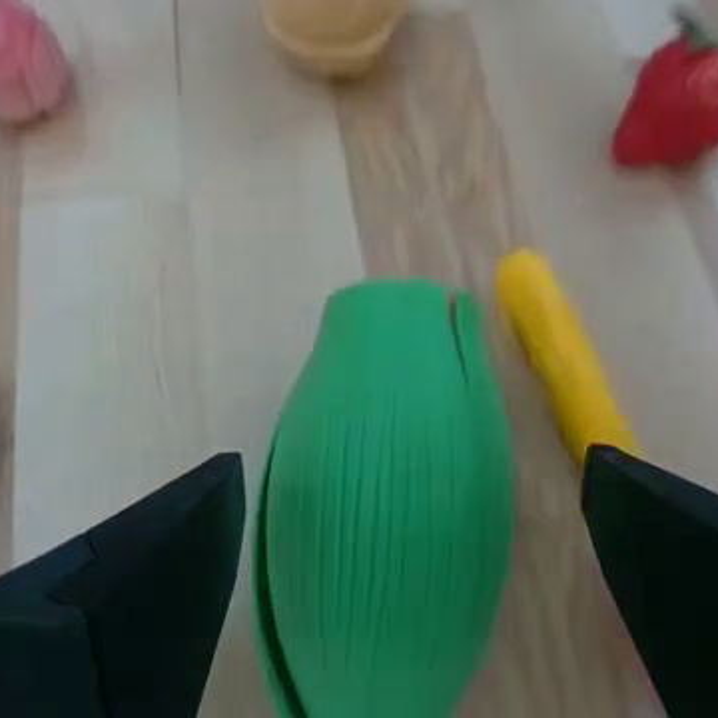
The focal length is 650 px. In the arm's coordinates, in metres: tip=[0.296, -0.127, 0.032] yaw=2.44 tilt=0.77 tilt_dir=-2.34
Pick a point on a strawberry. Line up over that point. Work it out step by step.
Strawberry: pixel (683, 104)
Spot straight below the gripper: (411, 478)
Error right in the image: about 0.076 m
Error up in the image: about 0.101 m
Image right, in the arm's axes = (cos(yaw), sin(yaw)) = (cos(2.44), sin(2.44)) = (-0.764, 0.645)
Image up, in the arm's axes = (-sin(yaw), cos(yaw)) = (-0.645, -0.764)
Move = error right * image right + error up * image up = 0.076 * (-0.764, 0.645) + 0.101 * (-0.645, -0.764) = (-0.123, -0.028) m
Target = tip + move = (0.296, -0.127) + (-0.123, -0.028) = (0.173, -0.155) m
Length of the move = sqrt((-0.123)^2 + (-0.028)^2) = 0.126 m
Lined up before moving (within 0.02 m)? 0.126 >= 0.02, so no
